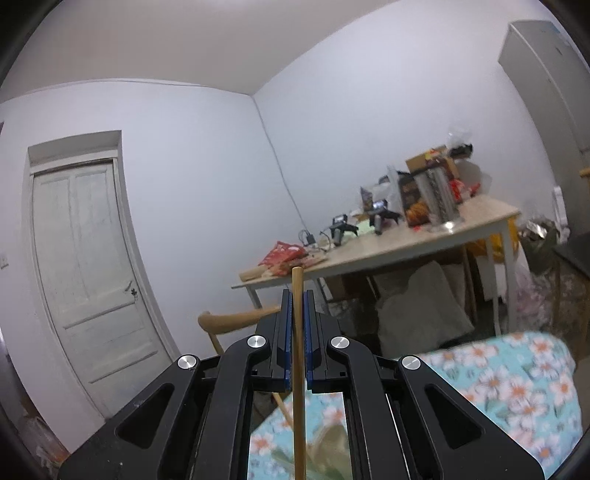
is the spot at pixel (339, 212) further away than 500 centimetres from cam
No.
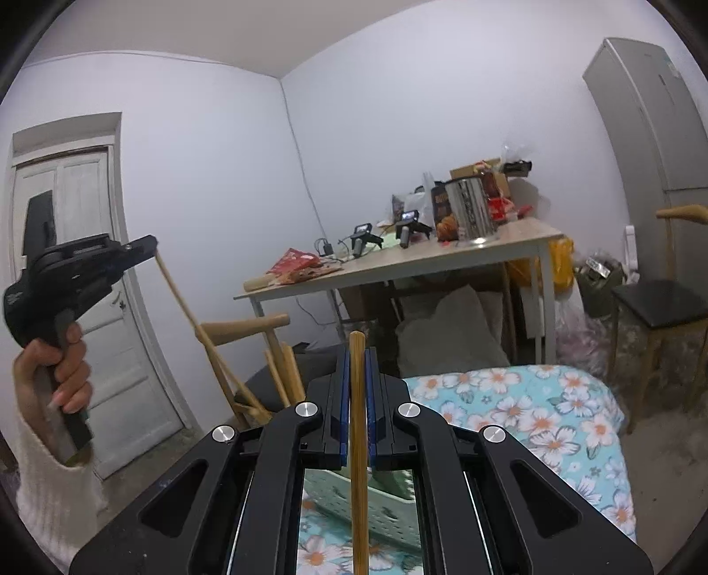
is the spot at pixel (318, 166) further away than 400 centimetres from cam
No.
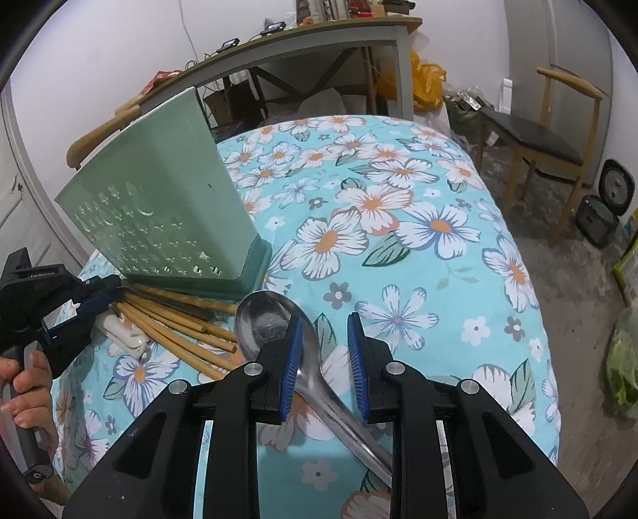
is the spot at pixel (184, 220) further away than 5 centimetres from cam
Yes.
